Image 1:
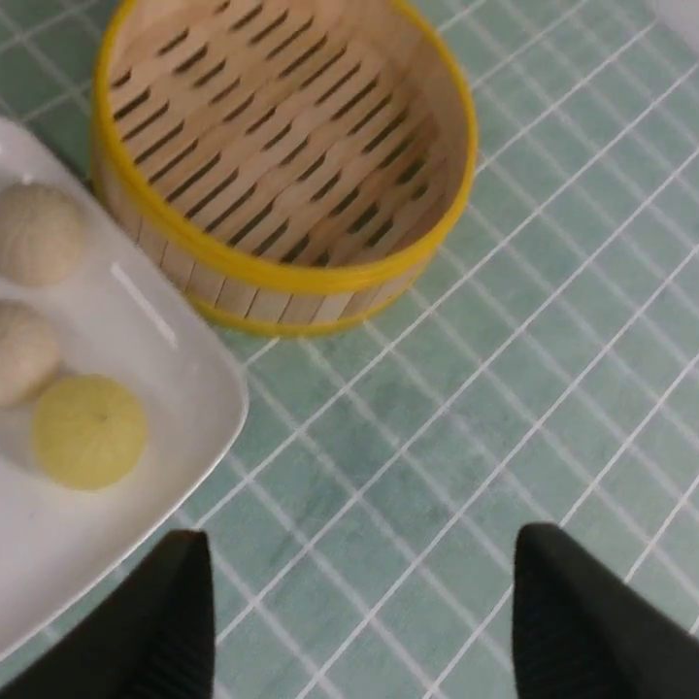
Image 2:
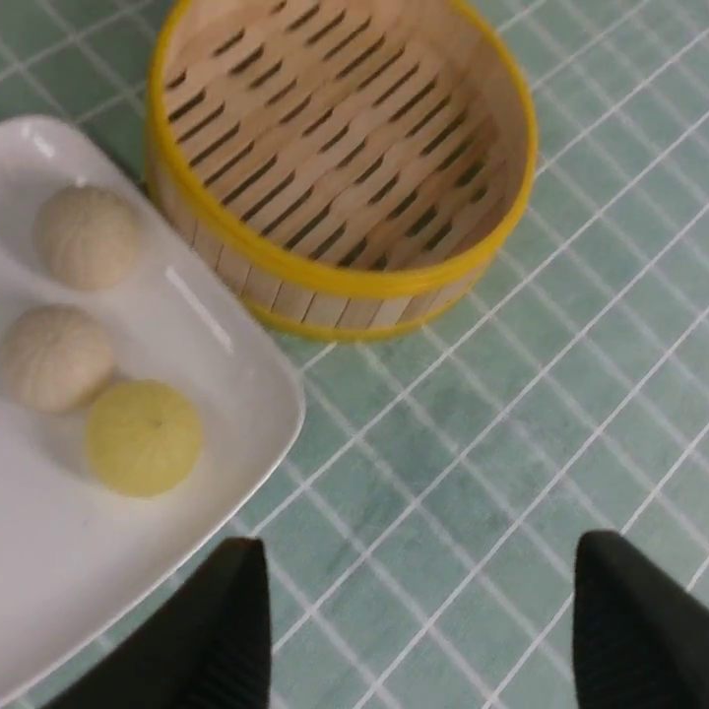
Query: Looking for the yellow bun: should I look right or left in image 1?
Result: Left
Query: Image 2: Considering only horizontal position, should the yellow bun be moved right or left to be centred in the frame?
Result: Right
